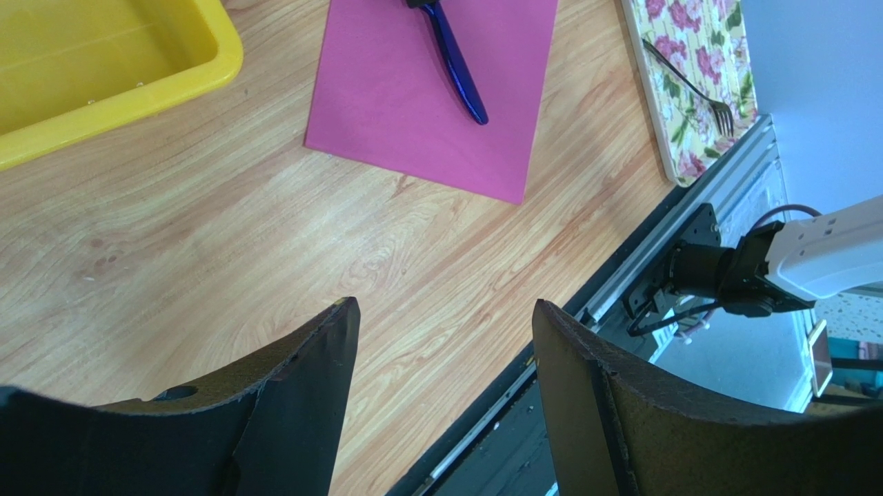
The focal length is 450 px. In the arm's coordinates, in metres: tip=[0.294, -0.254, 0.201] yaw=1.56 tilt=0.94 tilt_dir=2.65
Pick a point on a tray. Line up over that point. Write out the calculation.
Tray: pixel (114, 109)
Spot straight below the gripper: (300, 259)
Gap right in the picture: about -0.098 m
Gap up in the picture: about 0.078 m
Picture right, in the arm's axes = (cos(yaw), sin(yaw)) = (cos(1.56), sin(1.56)) = (0.011, 1.000)
Picture up, in the arm's axes = (-sin(yaw), cos(yaw)) = (-1.000, 0.011)
Move = gap right * picture right + gap up * picture up = -0.098 * (0.011, 1.000) + 0.078 * (-1.000, 0.011) = (-0.079, -0.097) m
New position = tip + move = (0.294, -0.254) + (-0.079, -0.097) = (0.215, -0.351) m
Distance to move = sqrt((-0.079)^2 + (-0.097)^2) = 0.125 m
Lined up before moving (within 0.02 m)? 0.125 >= 0.02, so no
